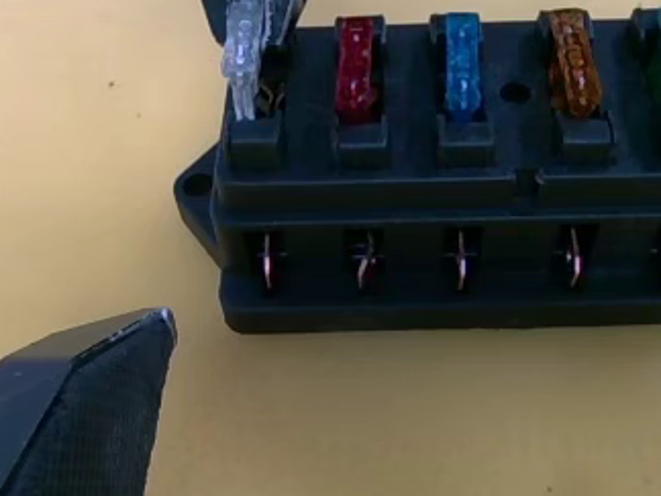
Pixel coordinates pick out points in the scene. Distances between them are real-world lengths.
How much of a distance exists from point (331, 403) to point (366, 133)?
4.2cm

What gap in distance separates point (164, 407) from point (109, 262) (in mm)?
32

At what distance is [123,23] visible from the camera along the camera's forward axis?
187 millimetres

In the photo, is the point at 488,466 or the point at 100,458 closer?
the point at 100,458

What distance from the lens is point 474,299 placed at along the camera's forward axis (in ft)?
0.412

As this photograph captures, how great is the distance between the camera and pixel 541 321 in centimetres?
12.8

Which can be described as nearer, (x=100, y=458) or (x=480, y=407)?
(x=100, y=458)

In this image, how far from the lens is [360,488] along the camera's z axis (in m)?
0.116

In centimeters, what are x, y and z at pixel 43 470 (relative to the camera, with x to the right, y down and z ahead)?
(-2.4, 1.8, 6.7)

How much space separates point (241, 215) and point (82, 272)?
4.1cm

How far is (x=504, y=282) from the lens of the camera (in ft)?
0.415

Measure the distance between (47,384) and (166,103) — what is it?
10.6 centimetres

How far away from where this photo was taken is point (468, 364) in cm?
12.8

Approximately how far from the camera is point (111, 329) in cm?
8.8

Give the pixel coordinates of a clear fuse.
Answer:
(243, 41)

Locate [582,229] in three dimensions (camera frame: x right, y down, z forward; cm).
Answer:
(3.8, -0.3, 12.0)

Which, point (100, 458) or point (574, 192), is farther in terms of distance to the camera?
point (574, 192)

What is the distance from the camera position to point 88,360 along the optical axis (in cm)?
7.9
